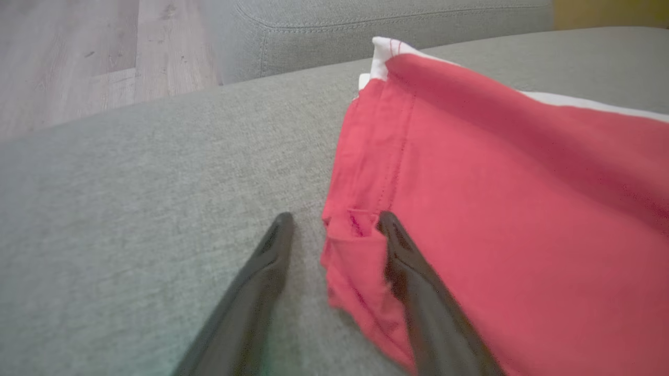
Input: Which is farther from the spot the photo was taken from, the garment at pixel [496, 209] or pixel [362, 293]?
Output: The garment at pixel [496, 209].
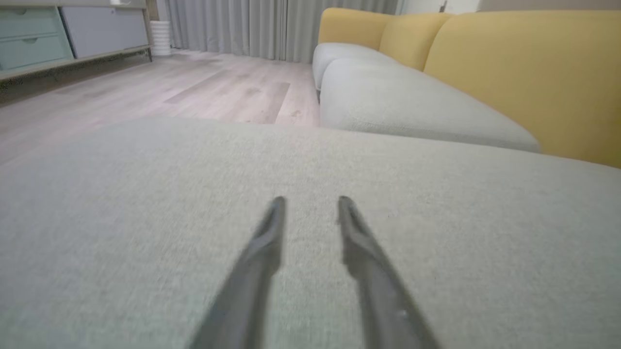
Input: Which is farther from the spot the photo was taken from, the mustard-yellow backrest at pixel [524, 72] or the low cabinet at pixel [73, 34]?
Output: The low cabinet.
